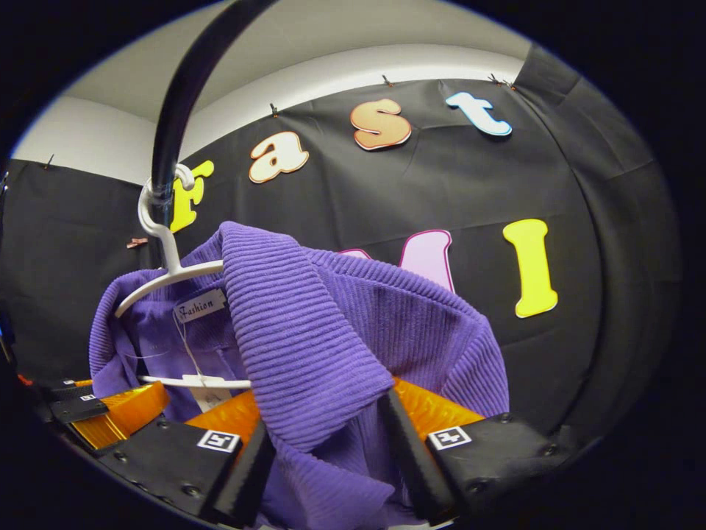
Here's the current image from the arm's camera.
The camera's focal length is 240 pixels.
Q: Camera-to-point at (x=168, y=160) range?
A: 0.097 metres
Q: From the camera's viewpoint, is the point at (x=505, y=226) closer in than the point at (x=199, y=121)?
A: yes
Q: Compare the depth of the point at (x=257, y=131) and the point at (x=457, y=160); which is closer to the camera?
A: the point at (x=457, y=160)
Q: distance camera the point at (x=351, y=219)
A: 0.623 metres
Q: How far into the scene is the point at (x=329, y=110), counting from the camera?
A: 0.699 metres
Q: How distant is the point at (x=505, y=226) from the point at (x=199, y=121)?
A: 2.057 metres
